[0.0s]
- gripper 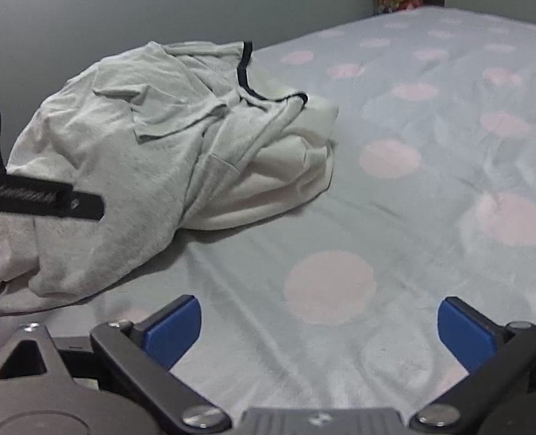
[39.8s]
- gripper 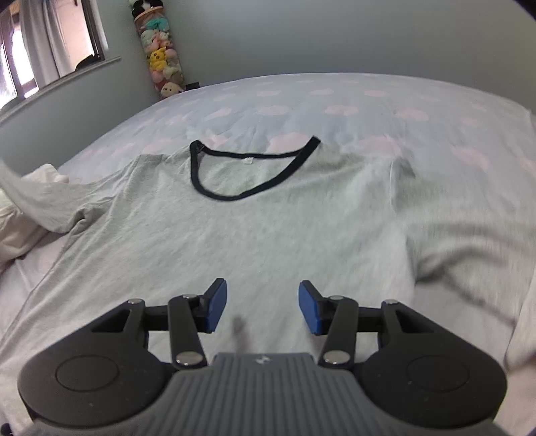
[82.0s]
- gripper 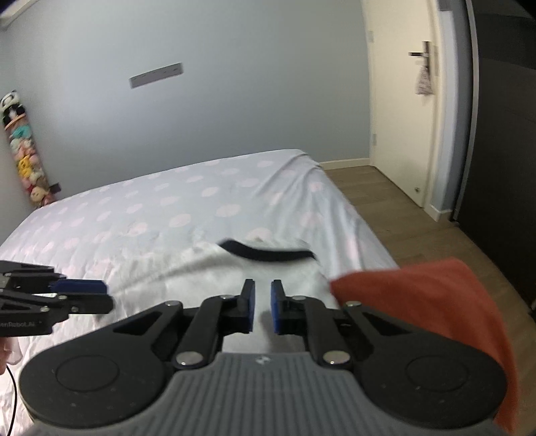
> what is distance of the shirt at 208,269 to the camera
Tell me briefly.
I'd estimate 222 millimetres.
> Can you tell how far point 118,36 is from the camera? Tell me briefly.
1247 millimetres, roughly.
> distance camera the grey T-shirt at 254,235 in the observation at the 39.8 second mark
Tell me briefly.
227 millimetres.
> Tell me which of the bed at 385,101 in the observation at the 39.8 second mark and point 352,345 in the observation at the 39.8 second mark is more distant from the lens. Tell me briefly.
Looks like the bed at 385,101 in the observation at the 39.8 second mark.
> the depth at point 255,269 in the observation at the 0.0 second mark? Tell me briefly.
It's roughly 326 millimetres from the lens.
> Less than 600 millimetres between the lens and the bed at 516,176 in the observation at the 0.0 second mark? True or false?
true
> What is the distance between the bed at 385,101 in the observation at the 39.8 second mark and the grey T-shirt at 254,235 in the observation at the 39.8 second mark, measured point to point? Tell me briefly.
roughly 451 millimetres
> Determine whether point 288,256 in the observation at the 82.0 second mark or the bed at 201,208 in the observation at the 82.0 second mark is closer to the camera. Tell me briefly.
Looks like point 288,256 in the observation at the 82.0 second mark.
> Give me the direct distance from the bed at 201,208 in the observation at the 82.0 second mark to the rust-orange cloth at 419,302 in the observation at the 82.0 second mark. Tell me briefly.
Straight line: 692 millimetres.
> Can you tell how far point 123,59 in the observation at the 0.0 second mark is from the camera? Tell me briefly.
Around 483 millimetres.
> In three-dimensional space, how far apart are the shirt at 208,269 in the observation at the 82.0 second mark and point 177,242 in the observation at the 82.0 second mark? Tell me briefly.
It comes to 470 millimetres.
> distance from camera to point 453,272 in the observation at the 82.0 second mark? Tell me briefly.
About 265 millimetres from the camera.
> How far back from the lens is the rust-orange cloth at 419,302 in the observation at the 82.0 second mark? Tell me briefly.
229 millimetres, roughly.
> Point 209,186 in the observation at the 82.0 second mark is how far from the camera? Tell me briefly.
The camera is 932 millimetres from point 209,186 in the observation at the 82.0 second mark.
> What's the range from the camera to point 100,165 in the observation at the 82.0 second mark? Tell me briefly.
The depth is 1739 millimetres.
